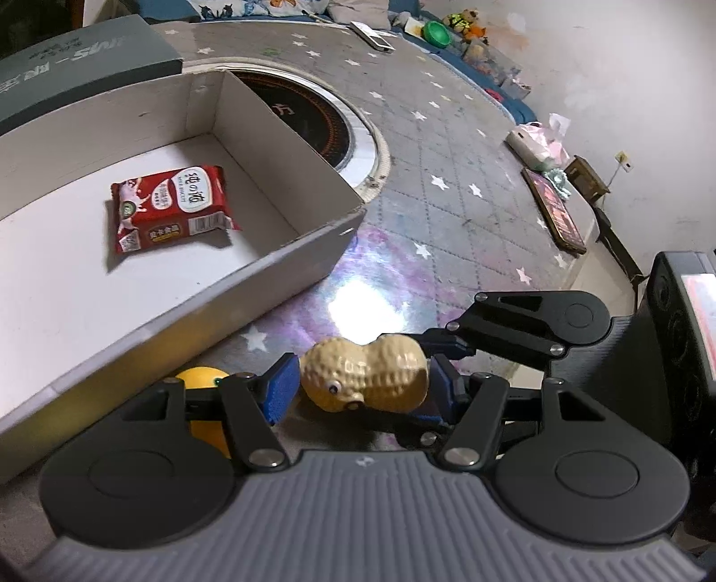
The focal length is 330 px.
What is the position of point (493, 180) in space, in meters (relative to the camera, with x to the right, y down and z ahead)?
(0.175, -0.145, 0.428)

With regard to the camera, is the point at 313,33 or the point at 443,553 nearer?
the point at 443,553

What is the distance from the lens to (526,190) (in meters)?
0.464

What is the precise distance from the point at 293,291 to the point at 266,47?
17.17 inches

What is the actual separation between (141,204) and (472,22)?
3.124 metres

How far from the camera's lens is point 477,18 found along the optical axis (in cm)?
208.9

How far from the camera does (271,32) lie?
453mm

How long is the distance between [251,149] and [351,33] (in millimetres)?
575

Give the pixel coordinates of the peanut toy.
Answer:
(364,375)

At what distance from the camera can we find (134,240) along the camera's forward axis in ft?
0.542

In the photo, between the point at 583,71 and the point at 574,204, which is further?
the point at 583,71

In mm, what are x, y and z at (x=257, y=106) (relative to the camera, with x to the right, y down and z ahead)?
(-79, -129, 209)

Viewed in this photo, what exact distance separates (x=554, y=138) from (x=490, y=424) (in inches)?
24.58

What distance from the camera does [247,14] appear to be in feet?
4.088

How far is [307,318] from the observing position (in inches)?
8.36

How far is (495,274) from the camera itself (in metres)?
0.317

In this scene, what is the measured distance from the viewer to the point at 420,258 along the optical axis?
283mm

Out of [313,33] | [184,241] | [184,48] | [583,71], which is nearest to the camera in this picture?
[184,241]

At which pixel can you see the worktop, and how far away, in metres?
(447,178), 0.375 metres
